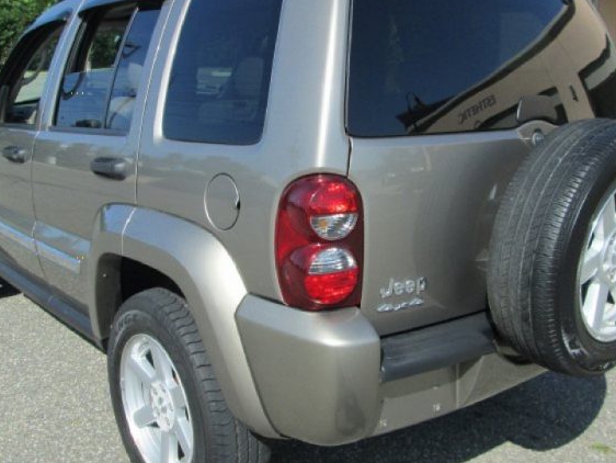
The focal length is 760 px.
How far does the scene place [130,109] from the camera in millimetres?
2916

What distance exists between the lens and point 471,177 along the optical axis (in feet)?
8.08

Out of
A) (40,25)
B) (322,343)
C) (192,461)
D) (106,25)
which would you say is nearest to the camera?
(322,343)

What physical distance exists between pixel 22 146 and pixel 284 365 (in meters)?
2.13

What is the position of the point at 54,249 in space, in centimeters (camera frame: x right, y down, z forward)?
(-117, 8, 348)

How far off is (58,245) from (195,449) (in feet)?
4.35

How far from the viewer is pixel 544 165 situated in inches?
94.1

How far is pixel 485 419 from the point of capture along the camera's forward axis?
3.46 m

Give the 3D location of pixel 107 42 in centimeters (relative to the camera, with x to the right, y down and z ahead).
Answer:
(-88, -84, 330)

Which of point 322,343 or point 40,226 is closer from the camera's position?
point 322,343

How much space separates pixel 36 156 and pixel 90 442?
1330mm

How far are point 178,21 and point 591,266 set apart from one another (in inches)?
66.4

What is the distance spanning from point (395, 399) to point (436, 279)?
0.41 meters

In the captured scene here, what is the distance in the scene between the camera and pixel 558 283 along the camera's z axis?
2303 mm

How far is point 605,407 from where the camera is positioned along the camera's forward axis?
357 centimetres

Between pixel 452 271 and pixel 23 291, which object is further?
pixel 23 291

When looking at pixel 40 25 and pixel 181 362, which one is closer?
pixel 181 362

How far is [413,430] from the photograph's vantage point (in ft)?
11.0

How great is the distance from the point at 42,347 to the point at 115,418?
136 centimetres

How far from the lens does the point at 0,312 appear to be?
492 cm

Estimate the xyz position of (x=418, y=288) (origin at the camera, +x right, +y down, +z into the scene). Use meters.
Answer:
(0.35, 0.18, 2.40)

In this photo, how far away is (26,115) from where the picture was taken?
3961mm

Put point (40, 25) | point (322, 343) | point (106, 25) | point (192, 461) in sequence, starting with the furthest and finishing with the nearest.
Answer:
point (40, 25) → point (106, 25) → point (192, 461) → point (322, 343)
